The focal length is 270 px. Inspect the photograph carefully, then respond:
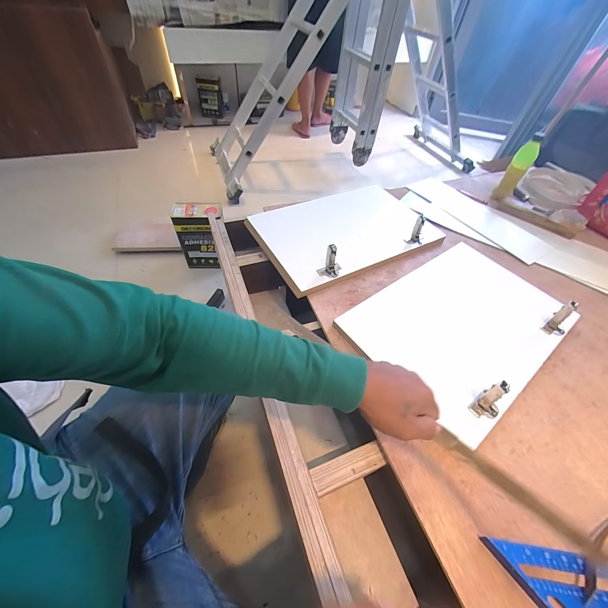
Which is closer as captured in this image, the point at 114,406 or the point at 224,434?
the point at 114,406

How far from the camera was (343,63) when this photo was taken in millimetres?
1403

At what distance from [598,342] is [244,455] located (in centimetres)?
87.8

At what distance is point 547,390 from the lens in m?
0.530

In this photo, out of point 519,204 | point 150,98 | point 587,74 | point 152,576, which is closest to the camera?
point 152,576

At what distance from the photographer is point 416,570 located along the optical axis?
607 millimetres

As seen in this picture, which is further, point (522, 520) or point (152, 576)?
point (522, 520)

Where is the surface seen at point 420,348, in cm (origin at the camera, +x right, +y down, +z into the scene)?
(24.4, 9.2, 56.6)

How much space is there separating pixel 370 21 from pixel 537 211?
1626 millimetres

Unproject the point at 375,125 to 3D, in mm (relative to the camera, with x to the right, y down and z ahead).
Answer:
(389, -967, 1466)

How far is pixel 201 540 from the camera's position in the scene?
597mm

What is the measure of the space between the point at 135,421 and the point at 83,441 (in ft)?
0.241

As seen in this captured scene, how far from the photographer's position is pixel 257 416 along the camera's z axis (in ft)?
2.474

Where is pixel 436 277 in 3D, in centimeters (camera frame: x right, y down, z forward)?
(33.4, -6.7, 68.3)

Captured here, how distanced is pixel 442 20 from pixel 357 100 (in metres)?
0.799

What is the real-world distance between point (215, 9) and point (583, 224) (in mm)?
1890

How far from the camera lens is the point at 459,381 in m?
0.520

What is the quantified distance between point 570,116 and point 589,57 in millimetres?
260

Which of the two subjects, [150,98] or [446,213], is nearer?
[446,213]

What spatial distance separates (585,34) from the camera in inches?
53.34

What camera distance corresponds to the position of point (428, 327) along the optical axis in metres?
0.595

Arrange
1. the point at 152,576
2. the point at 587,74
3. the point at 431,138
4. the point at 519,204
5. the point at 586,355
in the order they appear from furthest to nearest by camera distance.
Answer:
the point at 431,138 → the point at 587,74 → the point at 519,204 → the point at 586,355 → the point at 152,576

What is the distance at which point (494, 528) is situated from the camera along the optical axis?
0.389 m
